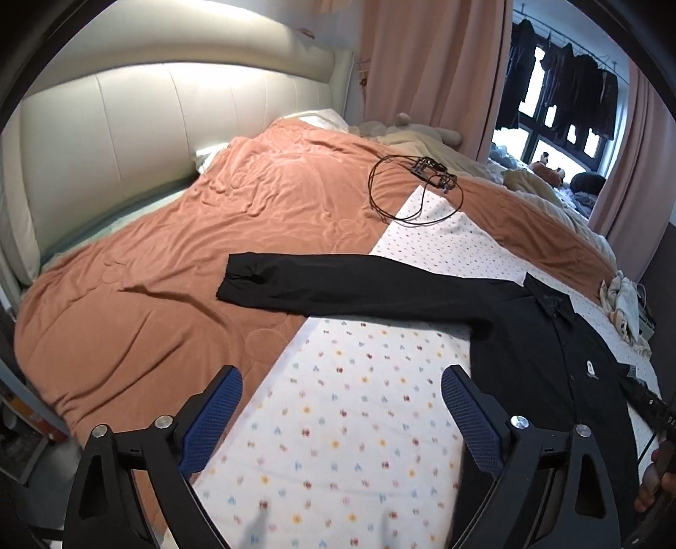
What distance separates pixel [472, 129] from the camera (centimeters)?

That's 111.3 cm.

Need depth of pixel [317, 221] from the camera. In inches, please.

I'd say 22.4 in.

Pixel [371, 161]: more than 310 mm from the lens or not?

Yes.

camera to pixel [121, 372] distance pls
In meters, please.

0.201 m from the camera.

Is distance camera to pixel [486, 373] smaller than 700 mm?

Yes.

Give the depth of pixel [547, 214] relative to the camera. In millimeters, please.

Maybe 655 mm.

